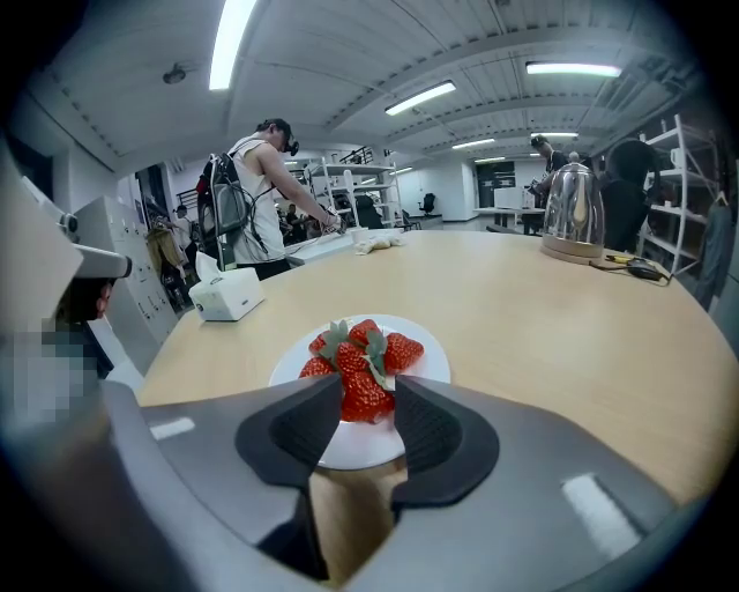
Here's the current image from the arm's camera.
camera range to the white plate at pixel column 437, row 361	0.127 meters
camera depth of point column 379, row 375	0.107 meters
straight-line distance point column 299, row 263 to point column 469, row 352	0.699 meters
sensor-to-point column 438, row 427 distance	0.062 meters
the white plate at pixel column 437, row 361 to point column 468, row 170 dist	6.427 meters
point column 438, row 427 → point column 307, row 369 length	0.094 meters
